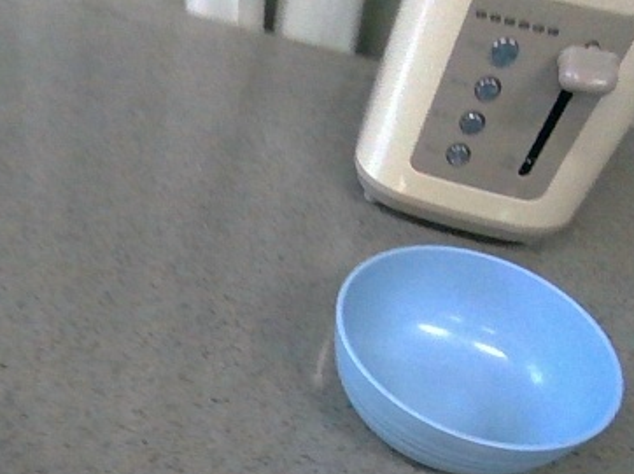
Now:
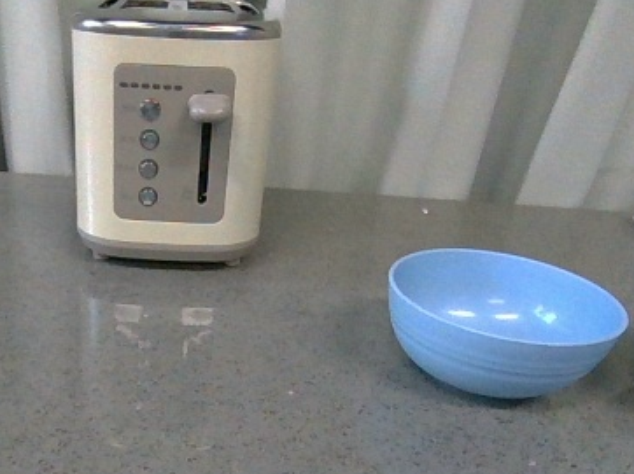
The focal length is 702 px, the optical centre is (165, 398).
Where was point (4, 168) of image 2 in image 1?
[270, 26]
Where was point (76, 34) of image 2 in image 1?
out of view
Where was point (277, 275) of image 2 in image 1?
[580, 272]
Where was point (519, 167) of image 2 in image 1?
out of view
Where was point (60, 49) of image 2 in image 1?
out of view
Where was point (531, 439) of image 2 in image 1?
out of view
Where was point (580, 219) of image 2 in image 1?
out of view
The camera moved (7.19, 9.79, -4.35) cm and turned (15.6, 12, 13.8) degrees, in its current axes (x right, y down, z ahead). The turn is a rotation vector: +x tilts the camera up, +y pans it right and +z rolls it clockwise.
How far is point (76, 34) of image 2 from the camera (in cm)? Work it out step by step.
Match in image 1: out of view, so can't triangulate
Depth ~ 48.5 cm
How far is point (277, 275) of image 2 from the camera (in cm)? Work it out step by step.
Match in image 1: (580, 272)
Lens distortion: small
Corrected for the turn = (580, 272) rotated by (-15.6, -12, -13.8) degrees = (379, 398)
Parallax in y = 398 - 275 = 123 px
Pixels from centre = 398 - 398 = 0 px
Depth = (focal length * move down - pixels from centre * move ahead) / parallax = (702 * 9.79 - 0 * (-4.35)) / 123 = (6872.58 - 0) / 123 = 6872.58 / 123 = 55.9 cm
